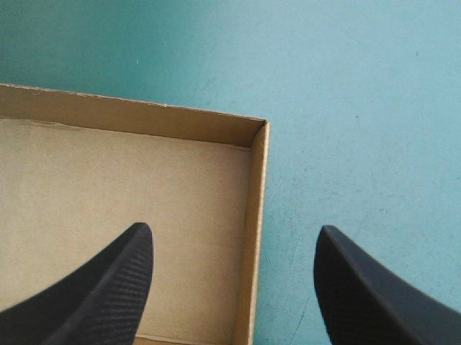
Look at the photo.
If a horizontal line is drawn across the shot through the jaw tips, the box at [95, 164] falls above it.
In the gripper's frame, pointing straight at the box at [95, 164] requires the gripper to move down.
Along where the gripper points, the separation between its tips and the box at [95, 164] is 19.8 centimeters.
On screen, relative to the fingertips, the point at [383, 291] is lower.
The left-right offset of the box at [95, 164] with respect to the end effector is 12.4 centimeters to the left.
